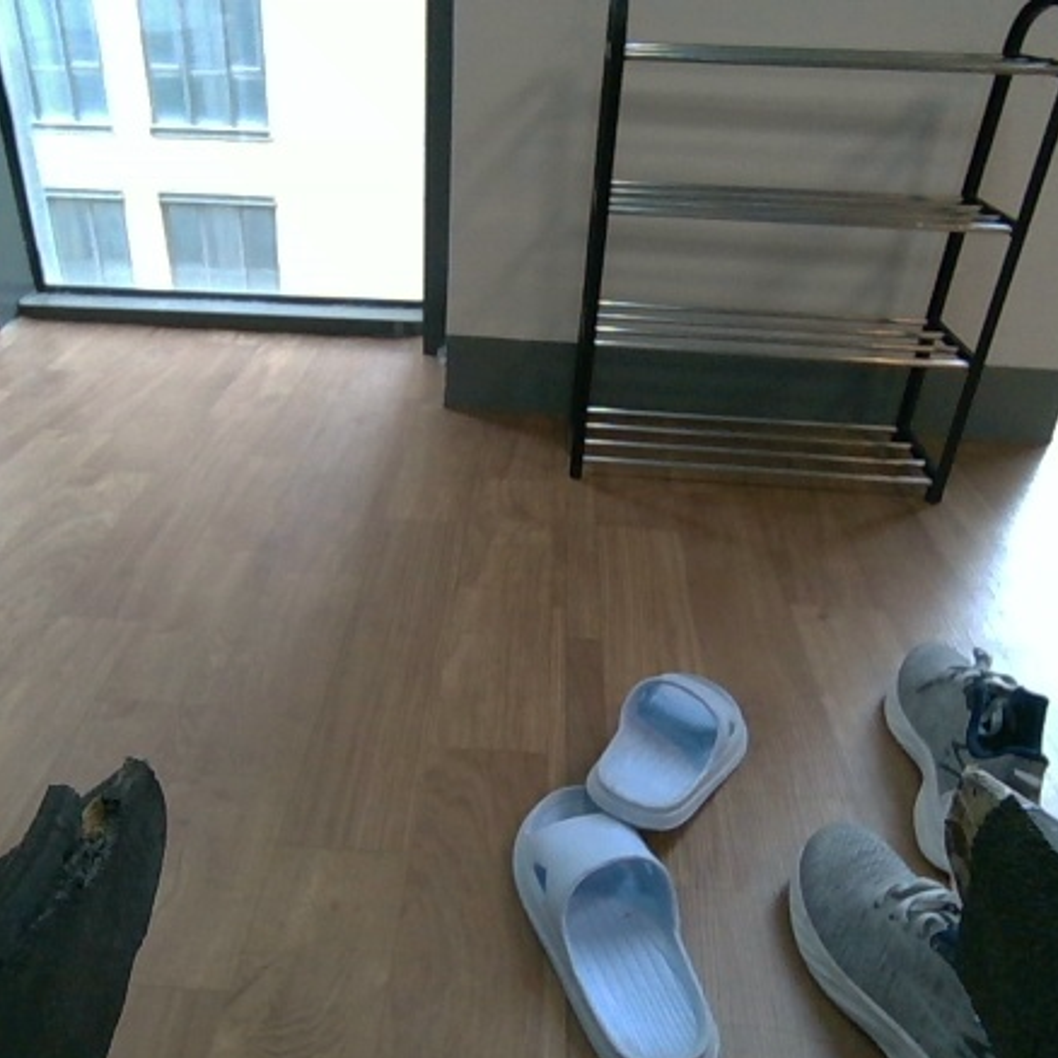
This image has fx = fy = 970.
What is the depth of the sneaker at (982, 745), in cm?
70.5
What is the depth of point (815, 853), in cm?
67.6
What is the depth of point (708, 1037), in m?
0.57
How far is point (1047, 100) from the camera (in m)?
1.14
